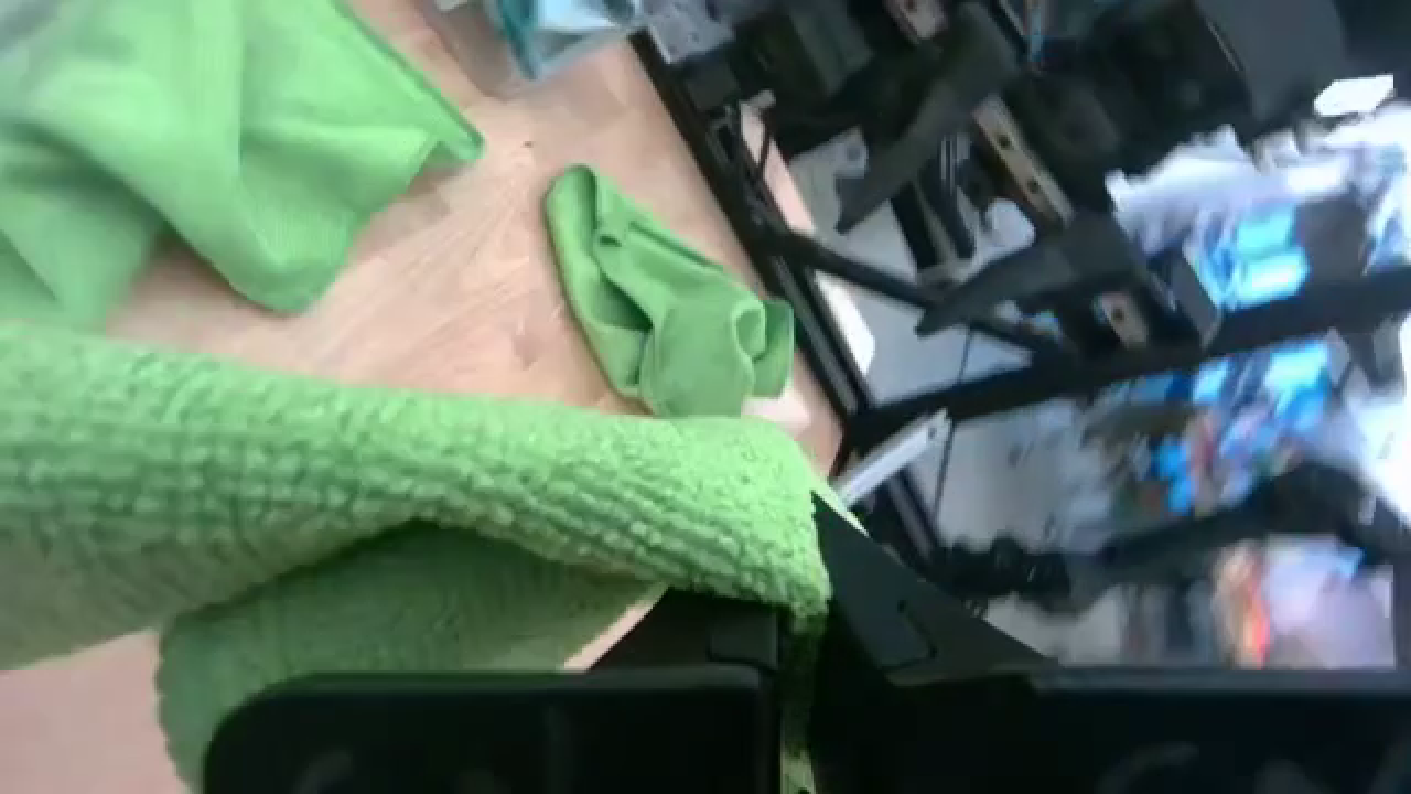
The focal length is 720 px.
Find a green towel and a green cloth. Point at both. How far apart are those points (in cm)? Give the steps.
Green towel: pixel (228, 495), depth: about 6.9 cm
Green cloth: pixel (688, 338), depth: about 47.1 cm
Offset in the image plane: about 6.1 cm
Depth offset = 47.1 - 6.9 = 40.2 cm
Total distance = sqrt(offset in the image plane^2 + depth offset^2) = sqrt(6.1^2 + 40.2^2) = 40.7 cm
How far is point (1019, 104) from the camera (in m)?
0.256
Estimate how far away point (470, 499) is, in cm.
6.9
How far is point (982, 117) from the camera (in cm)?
26.5
